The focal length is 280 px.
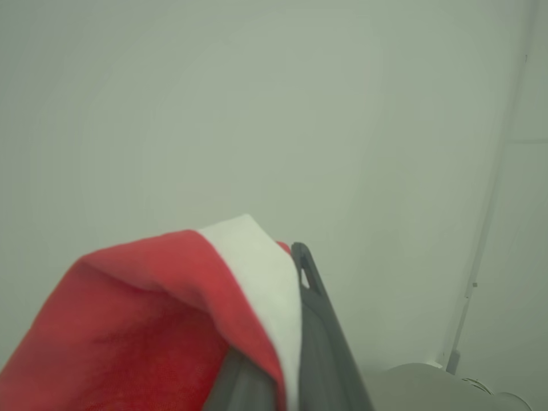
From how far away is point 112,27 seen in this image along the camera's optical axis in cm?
33.1

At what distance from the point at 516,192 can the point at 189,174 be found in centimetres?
76.2

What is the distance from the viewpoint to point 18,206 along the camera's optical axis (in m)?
0.34

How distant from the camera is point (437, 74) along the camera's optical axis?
21.36 inches

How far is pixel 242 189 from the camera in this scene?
17.67 inches

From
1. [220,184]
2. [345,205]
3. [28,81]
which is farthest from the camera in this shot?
[345,205]

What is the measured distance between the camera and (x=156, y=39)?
35.5 centimetres

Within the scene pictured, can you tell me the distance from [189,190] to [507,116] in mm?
728

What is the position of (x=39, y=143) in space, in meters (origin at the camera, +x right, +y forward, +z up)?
(-0.278, 0.332, 0.073)

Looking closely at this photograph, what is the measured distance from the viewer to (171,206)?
16.42 inches

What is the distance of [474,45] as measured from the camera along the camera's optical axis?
0.56 m

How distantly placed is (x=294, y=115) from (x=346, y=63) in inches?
4.99

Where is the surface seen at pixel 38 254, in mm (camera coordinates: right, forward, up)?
(-308, 368, -65)

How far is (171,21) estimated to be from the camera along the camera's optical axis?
35.5 cm

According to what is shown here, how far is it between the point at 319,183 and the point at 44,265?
0.42 m

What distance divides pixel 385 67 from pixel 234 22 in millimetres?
275

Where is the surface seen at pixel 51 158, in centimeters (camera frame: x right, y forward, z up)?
(-27.1, 34.3, 5.7)

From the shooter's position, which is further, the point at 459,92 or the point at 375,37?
the point at 459,92

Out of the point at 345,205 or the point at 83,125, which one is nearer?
the point at 83,125

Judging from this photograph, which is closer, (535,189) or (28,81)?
(28,81)

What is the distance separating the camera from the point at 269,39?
1.319 feet

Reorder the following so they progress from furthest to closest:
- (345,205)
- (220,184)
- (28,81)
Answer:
(345,205), (220,184), (28,81)

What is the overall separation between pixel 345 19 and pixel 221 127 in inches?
10.53
